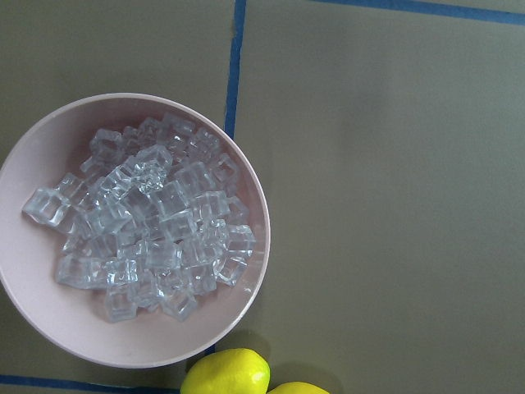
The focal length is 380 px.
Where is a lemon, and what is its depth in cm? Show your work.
Position in the image: (232, 371)
Endpoints: (189, 371), (269, 371)
Span in the image = 269 − 189 = 80 px
True span ≈ 7.6 cm
Distance = focal length × true span ÷ span in the image = 380 × 7.6 ÷ 80 = 36.1 cm
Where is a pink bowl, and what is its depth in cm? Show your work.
Position in the image: (66, 313)
Endpoints: (134, 93), (134, 367)
Span in the image = 367 − 93 = 274 px
True span ≈ 20.0 cm
Distance = focal length × true span ÷ span in the image = 380 × 20.0 ÷ 274 = 27.7 cm
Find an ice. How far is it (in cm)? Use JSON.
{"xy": [120, 307], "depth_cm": 32.8}
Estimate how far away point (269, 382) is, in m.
0.388
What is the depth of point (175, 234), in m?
0.312
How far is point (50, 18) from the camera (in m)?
0.345
